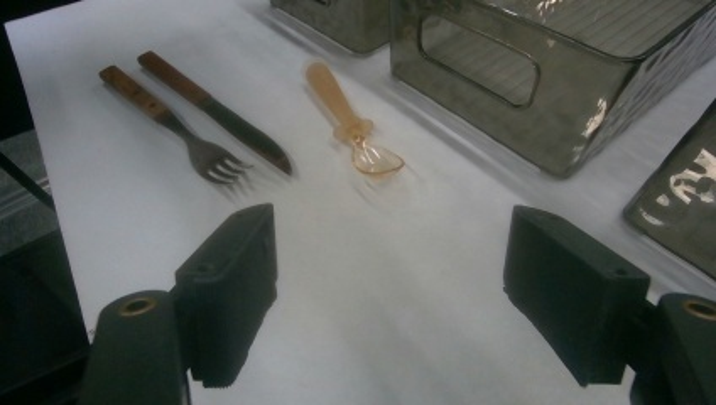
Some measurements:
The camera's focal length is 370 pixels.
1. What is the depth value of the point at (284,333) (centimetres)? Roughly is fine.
The point at (284,333) sits 17 centimetres from the camera.
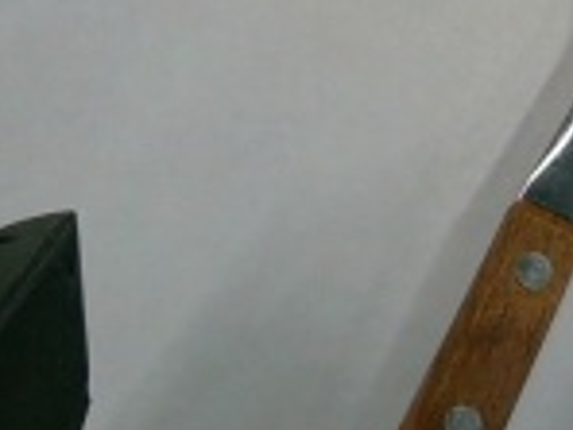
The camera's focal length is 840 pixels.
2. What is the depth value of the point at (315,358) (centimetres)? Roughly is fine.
The point at (315,358) sits 14 centimetres from the camera.
